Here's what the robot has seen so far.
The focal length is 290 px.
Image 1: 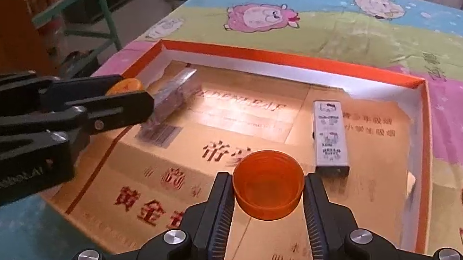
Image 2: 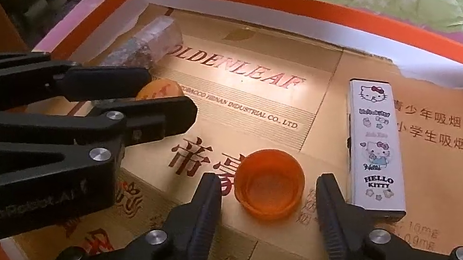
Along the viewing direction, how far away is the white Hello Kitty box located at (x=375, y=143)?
~13.0 cm
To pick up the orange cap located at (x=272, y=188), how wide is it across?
~3.0 cm
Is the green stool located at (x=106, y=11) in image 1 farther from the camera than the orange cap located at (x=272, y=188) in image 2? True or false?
true
